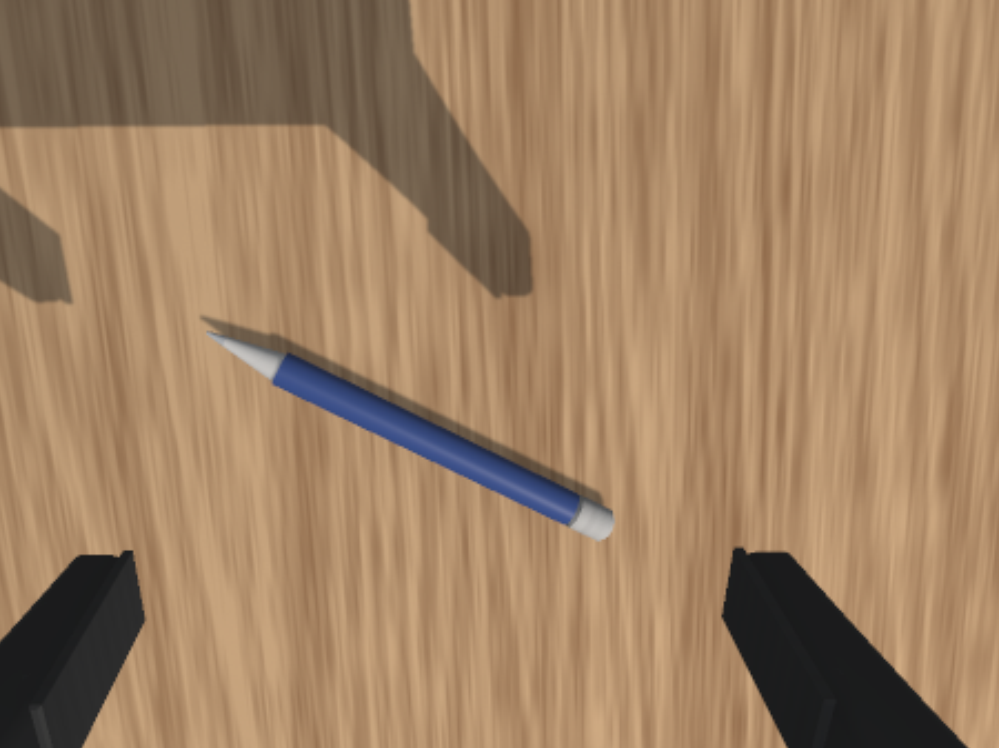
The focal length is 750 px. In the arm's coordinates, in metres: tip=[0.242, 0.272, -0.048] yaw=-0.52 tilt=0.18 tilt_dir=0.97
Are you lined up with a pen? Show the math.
Pen: pixel (425, 438)
Spot straight below the gripper: (430, 456)
Error right in the image ≈ -0.001 m
Error up in the image ≈ 0.004 m
Image right, in the arm's axes = (cos(yaw), sin(yaw)) = (cos(-0.52), sin(-0.52)) = (0.868, -0.497)
Image up, in the arm's axes = (-sin(yaw), cos(yaw)) = (0.497, 0.868)
Move = error right · image right + error up · image up = -0.001 · (0.868, -0.497) + 0.004 · (0.497, 0.868) = (0.001, 0.004) m
New position = tip + move = (0.242, 0.272) + (0.001, 0.004) = (0.243, 0.276) m
Length of the move = √(0.001² + 0.004²) = 0.004 m
Lined up (within 0.02 m)? 0.004 < 0.02, so yes
